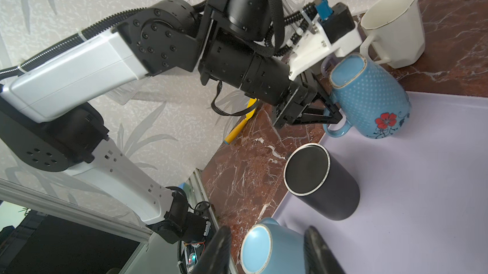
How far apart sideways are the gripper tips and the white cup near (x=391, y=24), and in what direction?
21.2 centimetres right, roughly.
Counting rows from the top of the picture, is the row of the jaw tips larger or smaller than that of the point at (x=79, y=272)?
The row number is smaller for the jaw tips.
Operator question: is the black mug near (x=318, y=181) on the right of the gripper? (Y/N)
Y
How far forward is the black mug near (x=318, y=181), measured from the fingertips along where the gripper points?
About 13.8 centimetres.
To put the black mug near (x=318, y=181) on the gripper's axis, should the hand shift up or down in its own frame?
Move down.
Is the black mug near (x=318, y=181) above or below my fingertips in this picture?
In the picture, the black mug near (x=318, y=181) is above the fingertips.
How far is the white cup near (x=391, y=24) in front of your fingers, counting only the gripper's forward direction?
The white cup near (x=391, y=24) is 28.6 centimetres ahead.
